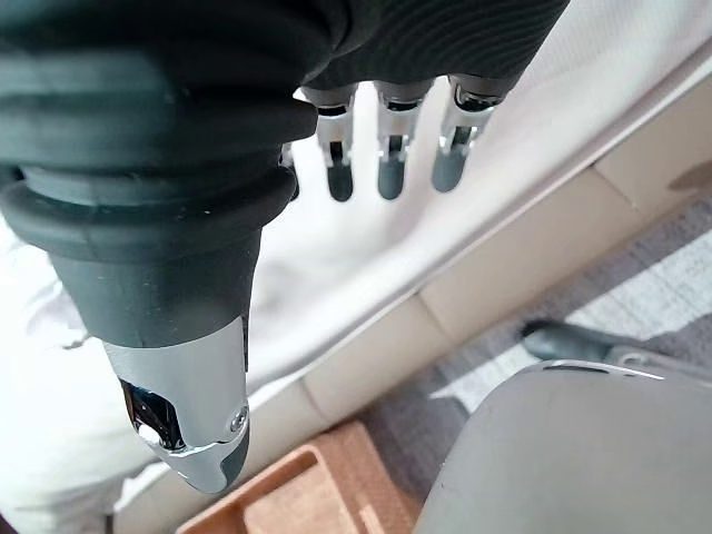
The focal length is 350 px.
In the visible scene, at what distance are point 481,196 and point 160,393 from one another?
12.52 inches

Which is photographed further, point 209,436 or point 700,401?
point 700,401

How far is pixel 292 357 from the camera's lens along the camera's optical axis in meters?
0.432

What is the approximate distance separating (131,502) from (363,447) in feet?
1.505

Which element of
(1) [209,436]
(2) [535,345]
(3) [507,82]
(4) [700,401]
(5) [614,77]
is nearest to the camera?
(1) [209,436]

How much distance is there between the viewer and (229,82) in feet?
0.151

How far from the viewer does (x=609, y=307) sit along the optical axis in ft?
1.743

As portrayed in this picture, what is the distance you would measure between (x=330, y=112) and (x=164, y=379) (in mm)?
103

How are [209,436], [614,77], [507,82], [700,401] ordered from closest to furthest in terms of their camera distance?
[209,436], [507,82], [700,401], [614,77]

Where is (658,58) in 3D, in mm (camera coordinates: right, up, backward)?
(238, 169, -258)

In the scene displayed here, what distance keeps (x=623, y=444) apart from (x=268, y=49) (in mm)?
196

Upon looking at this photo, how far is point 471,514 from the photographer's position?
16.4 centimetres

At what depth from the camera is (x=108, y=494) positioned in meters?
0.664

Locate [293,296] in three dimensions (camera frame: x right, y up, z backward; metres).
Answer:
(-0.050, -0.013, -0.368)

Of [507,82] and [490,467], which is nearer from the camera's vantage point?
[507,82]

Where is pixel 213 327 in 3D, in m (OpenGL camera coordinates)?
(-0.023, -0.008, -0.064)

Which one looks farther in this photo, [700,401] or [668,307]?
[668,307]

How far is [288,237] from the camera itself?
1.040ft

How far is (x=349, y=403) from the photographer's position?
1.516 feet

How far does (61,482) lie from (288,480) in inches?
13.58

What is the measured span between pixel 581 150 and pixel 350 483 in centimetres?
46.0

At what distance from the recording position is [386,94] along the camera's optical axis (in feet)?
0.395

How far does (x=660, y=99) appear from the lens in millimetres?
288
